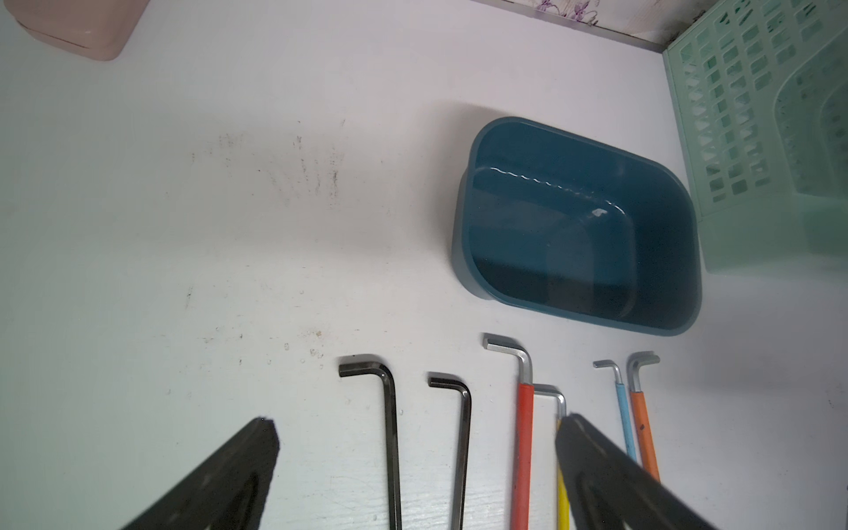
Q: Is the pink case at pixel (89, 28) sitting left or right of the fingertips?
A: Hmm, left.
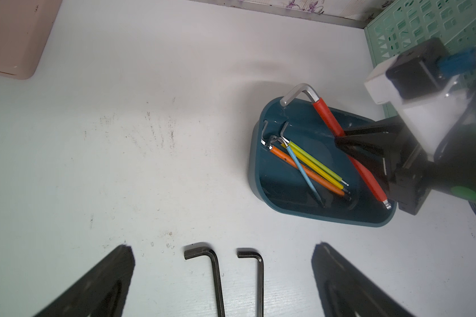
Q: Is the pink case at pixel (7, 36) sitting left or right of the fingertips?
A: Hmm, left.
